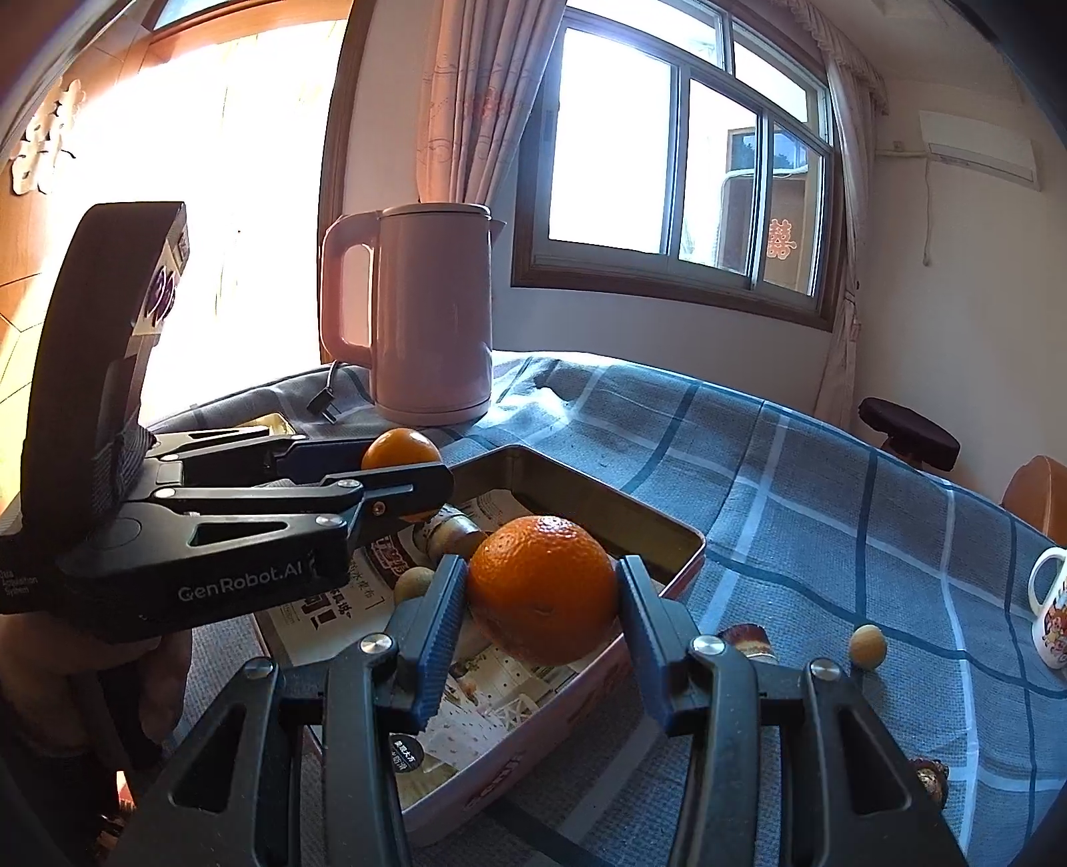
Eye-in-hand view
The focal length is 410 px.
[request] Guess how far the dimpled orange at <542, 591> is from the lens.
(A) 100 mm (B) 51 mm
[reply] A
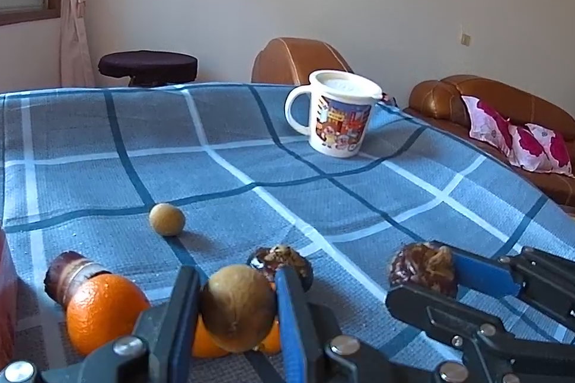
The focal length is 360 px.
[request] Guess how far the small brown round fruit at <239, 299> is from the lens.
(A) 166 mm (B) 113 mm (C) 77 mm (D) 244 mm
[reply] B
